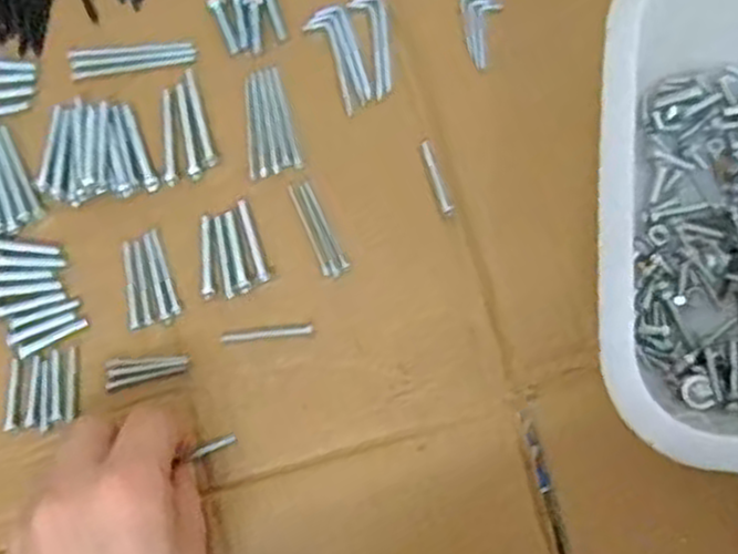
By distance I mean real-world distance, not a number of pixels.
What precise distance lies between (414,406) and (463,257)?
0.072 m

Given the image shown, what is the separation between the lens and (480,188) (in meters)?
0.404

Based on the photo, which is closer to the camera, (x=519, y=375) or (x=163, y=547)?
(x=163, y=547)

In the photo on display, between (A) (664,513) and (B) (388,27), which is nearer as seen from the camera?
(A) (664,513)

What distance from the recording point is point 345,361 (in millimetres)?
394

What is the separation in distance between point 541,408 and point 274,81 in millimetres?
198

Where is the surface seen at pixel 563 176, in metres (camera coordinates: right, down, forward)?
(0.091, -0.047, 0.399)

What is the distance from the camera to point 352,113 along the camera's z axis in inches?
16.17

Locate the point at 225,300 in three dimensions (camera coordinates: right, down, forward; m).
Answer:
(-0.066, 0.011, 0.392)

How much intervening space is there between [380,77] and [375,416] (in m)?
0.162

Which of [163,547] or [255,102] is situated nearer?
[163,547]

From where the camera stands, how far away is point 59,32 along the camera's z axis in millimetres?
420

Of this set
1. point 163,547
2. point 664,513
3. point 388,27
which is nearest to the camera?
point 163,547

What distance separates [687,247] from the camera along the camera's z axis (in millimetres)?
386

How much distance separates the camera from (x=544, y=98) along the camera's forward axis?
15.97 inches

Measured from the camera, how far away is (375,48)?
1.365 ft

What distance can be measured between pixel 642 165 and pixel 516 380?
11.6 cm

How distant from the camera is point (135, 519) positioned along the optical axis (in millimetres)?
297

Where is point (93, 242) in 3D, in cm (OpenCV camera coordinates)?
(-12.8, -1.6, 39.7)

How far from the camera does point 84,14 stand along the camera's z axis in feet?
1.386

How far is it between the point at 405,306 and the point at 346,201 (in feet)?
0.186

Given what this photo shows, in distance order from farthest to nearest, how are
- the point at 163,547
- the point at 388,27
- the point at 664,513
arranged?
the point at 388,27 > the point at 664,513 > the point at 163,547

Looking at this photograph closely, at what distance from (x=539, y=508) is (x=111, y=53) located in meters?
0.293
